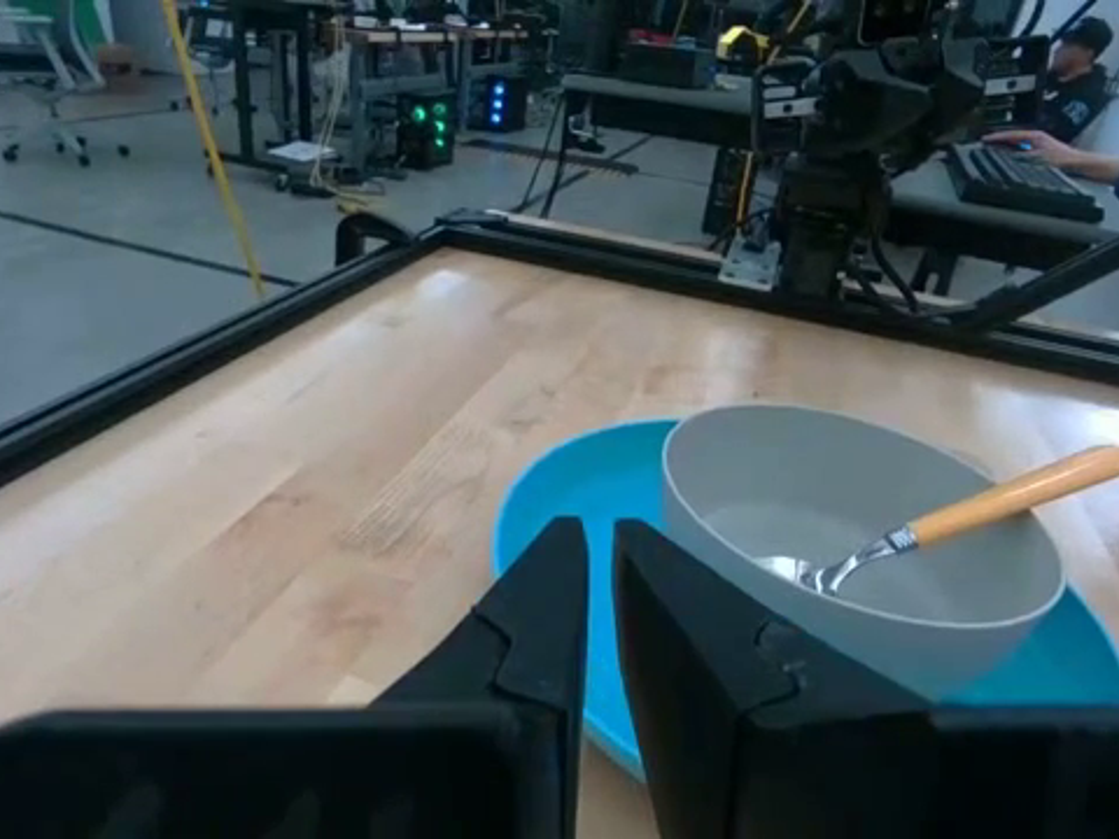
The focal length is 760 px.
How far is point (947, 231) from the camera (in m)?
0.932
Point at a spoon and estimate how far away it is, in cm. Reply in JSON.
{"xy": [1099, 464], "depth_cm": 30.7}
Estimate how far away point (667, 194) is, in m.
4.343
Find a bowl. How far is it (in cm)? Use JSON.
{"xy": [793, 481], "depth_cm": 37.4}
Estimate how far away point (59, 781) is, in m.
0.036
